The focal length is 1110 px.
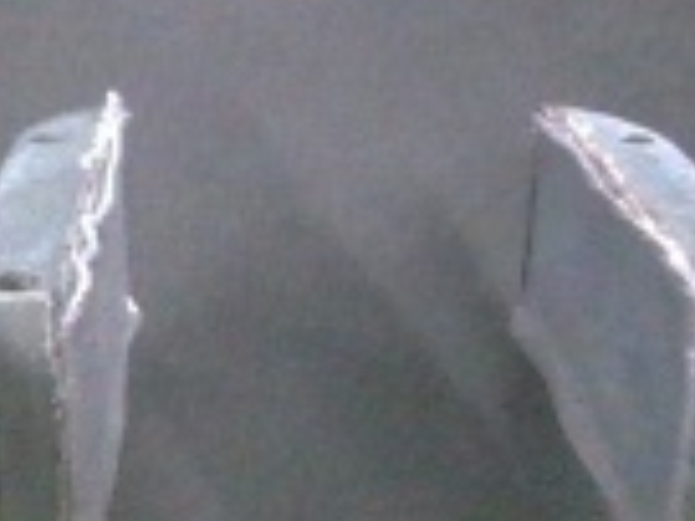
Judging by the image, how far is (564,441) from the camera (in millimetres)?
111

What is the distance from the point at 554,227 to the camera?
96 millimetres

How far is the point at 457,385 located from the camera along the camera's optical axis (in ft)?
0.394

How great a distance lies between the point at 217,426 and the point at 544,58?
0.061m

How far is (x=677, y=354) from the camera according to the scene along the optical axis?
0.254ft

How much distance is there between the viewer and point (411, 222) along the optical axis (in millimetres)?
127

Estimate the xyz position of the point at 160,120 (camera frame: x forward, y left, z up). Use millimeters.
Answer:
(128, 22, 16)

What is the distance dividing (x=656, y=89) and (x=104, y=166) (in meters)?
0.076

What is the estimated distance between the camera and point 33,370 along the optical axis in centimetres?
6.8

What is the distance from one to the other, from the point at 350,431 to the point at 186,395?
0.72 inches

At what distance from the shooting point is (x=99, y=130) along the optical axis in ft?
0.294

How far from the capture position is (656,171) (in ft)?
0.291

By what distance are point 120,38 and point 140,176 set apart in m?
0.023

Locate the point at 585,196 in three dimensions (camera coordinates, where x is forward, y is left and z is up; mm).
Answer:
(90, -19, 5)

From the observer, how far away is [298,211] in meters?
0.134

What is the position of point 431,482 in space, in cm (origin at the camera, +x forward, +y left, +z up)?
(12.3, -0.8, -2.3)

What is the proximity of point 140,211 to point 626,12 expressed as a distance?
2.82 inches

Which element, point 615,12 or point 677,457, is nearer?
point 677,457

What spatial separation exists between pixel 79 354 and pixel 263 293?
0.174 ft
